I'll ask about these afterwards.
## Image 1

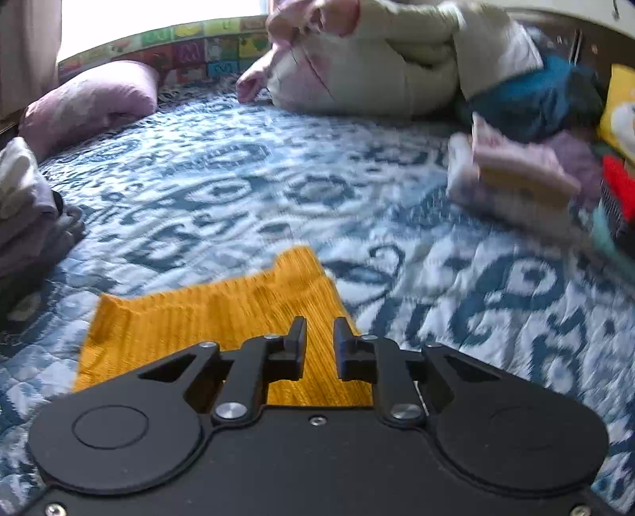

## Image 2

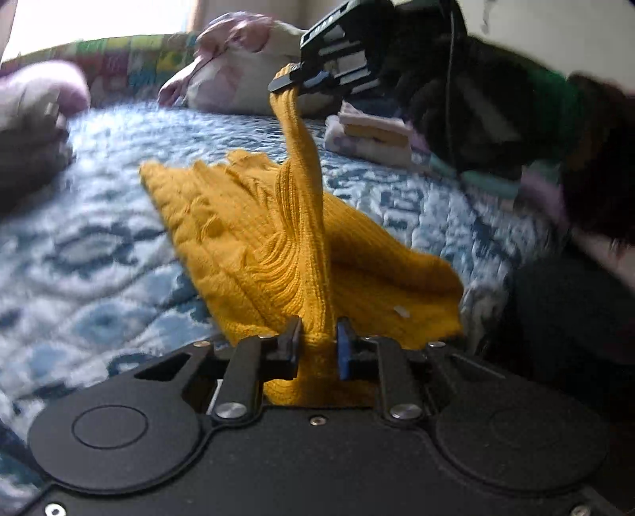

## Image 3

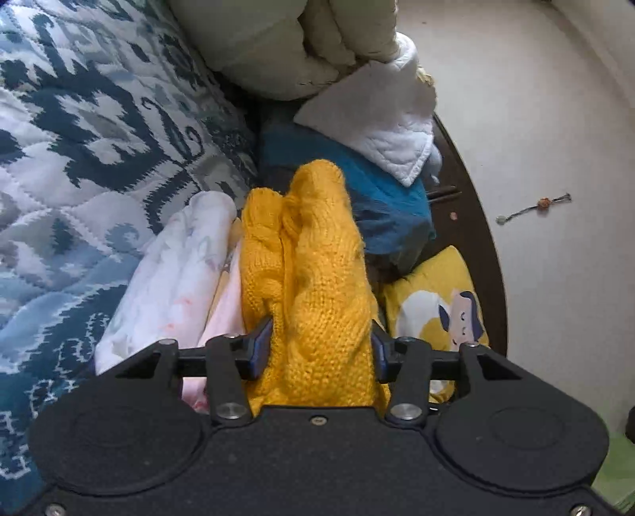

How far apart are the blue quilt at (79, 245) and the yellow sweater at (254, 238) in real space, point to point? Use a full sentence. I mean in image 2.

A straight line from the blue quilt at (79, 245) to the yellow sweater at (254, 238) would be 16.9 centimetres long.

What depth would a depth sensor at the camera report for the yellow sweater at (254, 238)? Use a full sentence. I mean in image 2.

Measured from the camera, the yellow sweater at (254, 238) is 25.0 centimetres away.

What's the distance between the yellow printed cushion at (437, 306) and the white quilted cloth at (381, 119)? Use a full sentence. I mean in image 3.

A string stretched from the yellow printed cushion at (437, 306) to the white quilted cloth at (381, 119) would measure 43.1 centimetres.

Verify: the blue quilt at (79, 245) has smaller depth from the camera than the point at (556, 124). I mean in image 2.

no

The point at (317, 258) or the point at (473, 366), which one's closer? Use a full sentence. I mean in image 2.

Out of the point at (473, 366) and the point at (317, 258), closest to the camera is the point at (473, 366).

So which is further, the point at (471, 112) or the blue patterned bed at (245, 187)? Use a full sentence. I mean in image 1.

As for the point at (471, 112) and the blue patterned bed at (245, 187), the farther away is the point at (471, 112).

